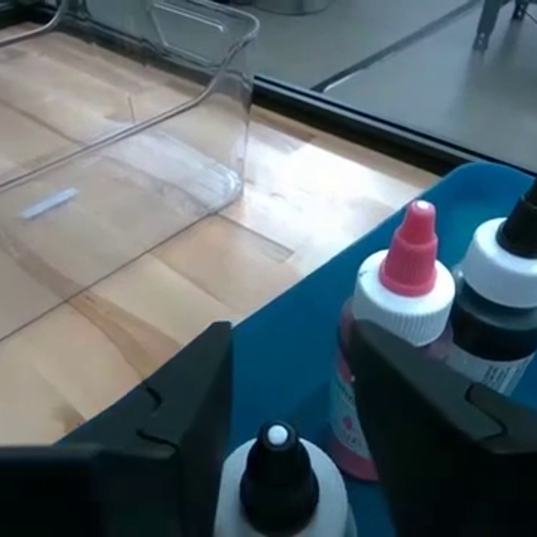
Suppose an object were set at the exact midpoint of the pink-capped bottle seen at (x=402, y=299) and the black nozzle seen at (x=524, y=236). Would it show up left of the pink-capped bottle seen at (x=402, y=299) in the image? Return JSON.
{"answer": "no"}
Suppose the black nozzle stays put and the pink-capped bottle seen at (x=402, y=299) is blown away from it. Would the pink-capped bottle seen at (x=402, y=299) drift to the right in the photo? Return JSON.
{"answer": "no"}
